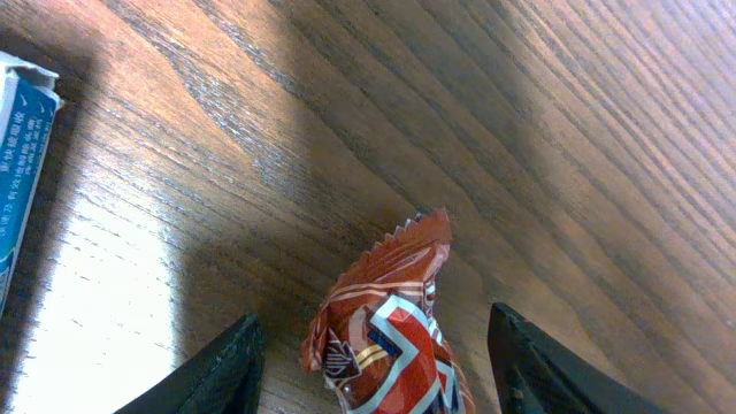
What's the depth to the surface at (231, 38)?
The camera is separated from the surface at (231, 38) by 0.093 metres.
What's the depth to the surface at (561, 293)?
The camera is separated from the surface at (561, 293) by 0.133 metres.
What's the depth to the surface at (373, 90)?
The camera is separated from the surface at (373, 90) by 0.106 metres.
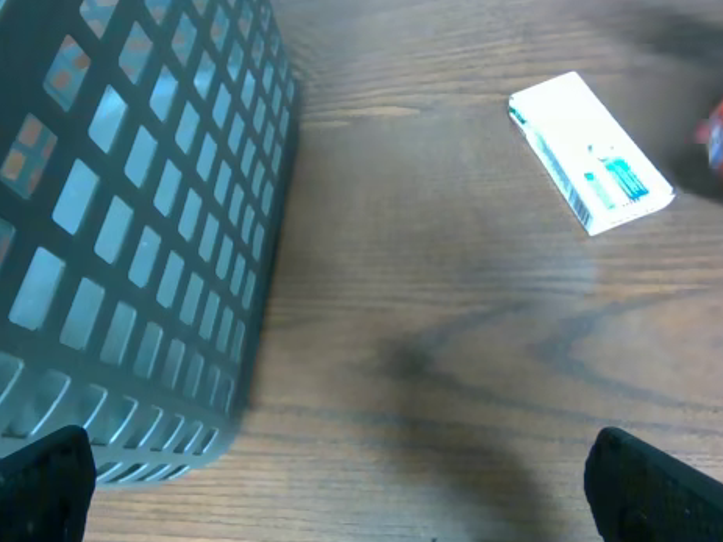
What's the depth to the surface at (117, 108)?
The camera is separated from the surface at (117, 108) by 0.189 metres.
What's the depth to the surface at (536, 430)?
The camera is separated from the surface at (536, 430) by 0.301 metres.
What's the depth to the surface at (655, 244)?
The camera is separated from the surface at (655, 244) by 0.334 metres.
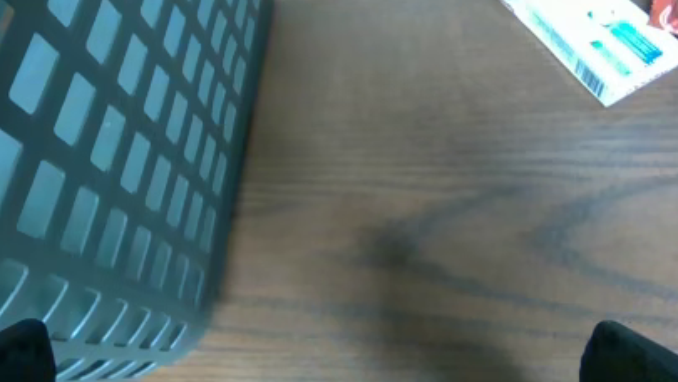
What's the depth to the surface at (452, 300)?
The camera is separated from the surface at (452, 300) by 0.320 metres.
What's the depth to the surface at (630, 335)?
The camera is separated from the surface at (630, 335) by 0.088 metres.
What's the depth to the surface at (384, 158)?
The camera is separated from the surface at (384, 158) by 0.362 metres.
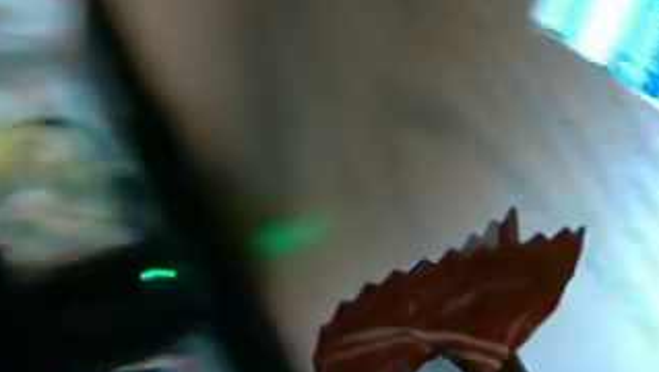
What's the depth to the surface at (85, 110)?
The camera is separated from the surface at (85, 110) by 0.422 metres.
What's the depth to the surface at (325, 54)?
The camera is separated from the surface at (325, 54) by 0.246 metres.
What's the depth to the surface at (73, 34)?
The camera is separated from the surface at (73, 34) by 0.428 metres.
